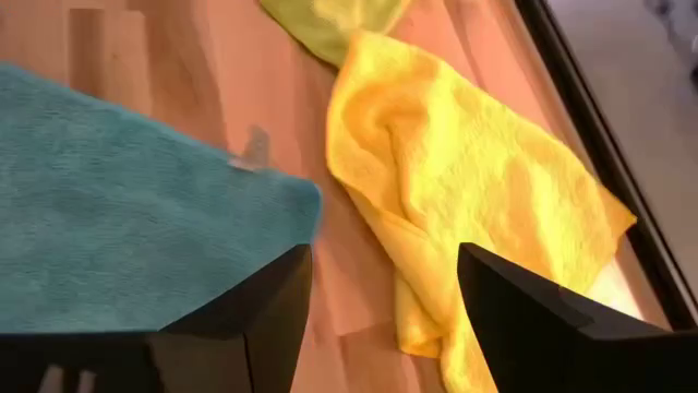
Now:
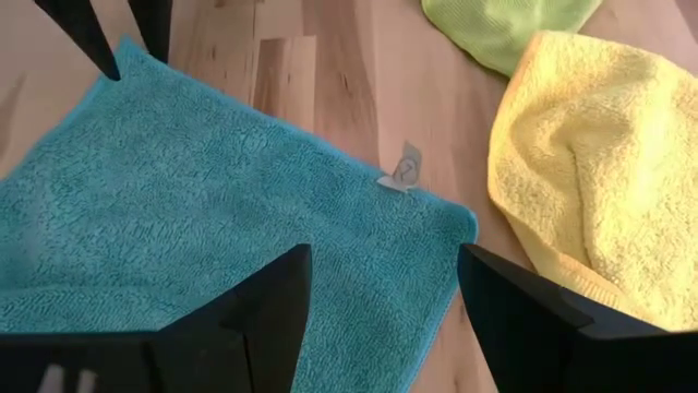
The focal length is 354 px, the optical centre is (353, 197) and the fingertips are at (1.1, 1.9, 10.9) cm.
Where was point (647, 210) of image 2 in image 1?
[440, 174]
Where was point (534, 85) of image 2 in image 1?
[359, 77]
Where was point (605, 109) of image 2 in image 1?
[410, 99]
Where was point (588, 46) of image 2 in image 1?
[395, 47]
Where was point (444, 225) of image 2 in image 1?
[295, 199]
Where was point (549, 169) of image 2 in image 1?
[373, 146]
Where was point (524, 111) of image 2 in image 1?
[352, 99]
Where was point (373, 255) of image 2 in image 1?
[233, 233]
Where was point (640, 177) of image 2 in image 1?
[434, 150]
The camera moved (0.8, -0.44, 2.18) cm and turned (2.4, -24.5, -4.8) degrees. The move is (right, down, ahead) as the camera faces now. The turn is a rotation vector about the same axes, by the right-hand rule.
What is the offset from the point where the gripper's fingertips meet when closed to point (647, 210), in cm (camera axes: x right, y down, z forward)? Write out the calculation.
Same point in image 1: (440, 174)
Lens distortion: small, but the parallax is too slight for a reliable depth
Depth by eye ≈ 18.7 cm
Right of the camera ≈ 15.7 cm
Down from the camera ≈ 0.7 cm
Offset = (right, down, depth) - fingertips = (15.7, 0.7, 18.7) - (1.1, 1.9, 10.9) = (14.6, -1.2, 7.8) cm
If I closed now, would that point be between the fingertips? no
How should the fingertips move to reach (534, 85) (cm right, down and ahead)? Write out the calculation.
Same point in image 1: (359, 77)
Lens distortion: small
Without the rotation = (359, 77) rotated by (-2.4, 24.5, 4.8) degrees = (531, 89)
Shift in y = 89 - 85 = 4 px, too small to triangulate
Depth by eye ≈ 22.0 cm
Right of the camera ≈ 11.4 cm
Down from the camera ≈ -7.0 cm
Offset = (right, down, depth) - fingertips = (11.4, -7.0, 22.0) - (1.1, 1.9, 10.9) = (10.3, -8.9, 11.1) cm
If I closed now, would that point be between the fingertips? no
